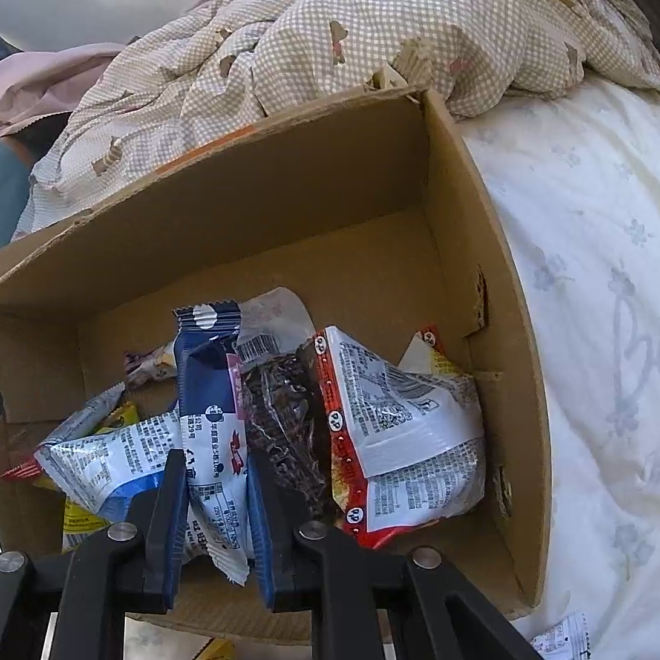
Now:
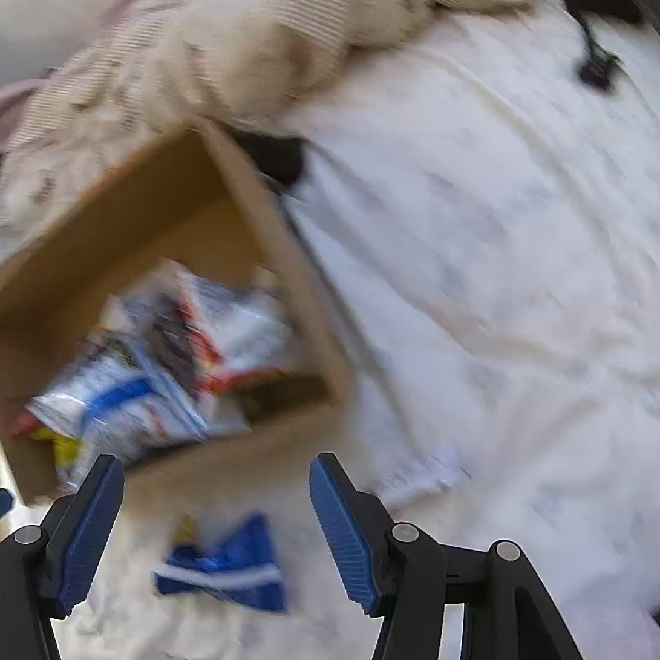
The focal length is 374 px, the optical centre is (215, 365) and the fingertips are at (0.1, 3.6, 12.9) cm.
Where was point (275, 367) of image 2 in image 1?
[442, 515]
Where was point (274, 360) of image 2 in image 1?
[447, 508]
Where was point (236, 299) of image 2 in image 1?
[398, 388]
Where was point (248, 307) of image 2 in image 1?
[423, 409]
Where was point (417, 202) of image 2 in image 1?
[599, 300]
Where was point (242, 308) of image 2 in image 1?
[413, 408]
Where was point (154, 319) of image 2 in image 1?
[248, 369]
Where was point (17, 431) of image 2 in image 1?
[11, 472]
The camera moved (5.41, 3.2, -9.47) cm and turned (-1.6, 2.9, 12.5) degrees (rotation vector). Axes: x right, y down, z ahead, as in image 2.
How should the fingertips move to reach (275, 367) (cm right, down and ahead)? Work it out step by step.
Same point in image 1: (442, 515)
Lens distortion: too large to triangulate
Estimated depth ≈ 21.2 cm
Right of the camera = (x − centre x) × depth / focal length = (275 − 215) × 21.2 / 374 = 3.4 cm
Down from the camera = (y − centre y) × depth / focal length = (367 − 365) × 21.2 / 374 = 0.1 cm
Offset = (right, down, depth) − fingertips = (3.4, 0.1, 21.2) − (0.1, 3.6, 12.9) = (3.3, -3.5, 8.3) cm
If I closed now, would that point be between the fingertips? no
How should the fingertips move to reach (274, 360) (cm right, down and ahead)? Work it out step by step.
Same point in image 1: (447, 508)
Lens distortion: too large to triangulate
Estimated depth ≈ 20.9 cm
Right of the camera = (x − centre x) × depth / focal length = (274 − 215) × 20.9 / 374 = 3.3 cm
Down from the camera = (y − centre y) × depth / focal length = (360 − 365) × 20.9 / 374 = -0.3 cm
Offset = (right, down, depth) − fingertips = (3.3, -0.3, 20.9) − (0.1, 3.6, 12.9) = (3.2, -3.9, 8.0) cm
If I closed now, would that point be between the fingertips? no
